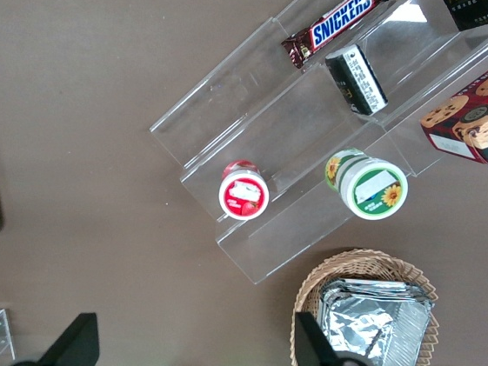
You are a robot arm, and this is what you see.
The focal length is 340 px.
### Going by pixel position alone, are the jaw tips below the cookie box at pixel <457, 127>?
yes

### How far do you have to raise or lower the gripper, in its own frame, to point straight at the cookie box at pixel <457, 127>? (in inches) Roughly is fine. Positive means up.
4

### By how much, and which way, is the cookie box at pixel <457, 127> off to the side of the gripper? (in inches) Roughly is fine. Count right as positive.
9

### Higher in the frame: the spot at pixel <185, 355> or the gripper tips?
the gripper tips

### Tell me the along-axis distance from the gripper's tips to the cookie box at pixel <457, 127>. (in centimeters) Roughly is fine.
16

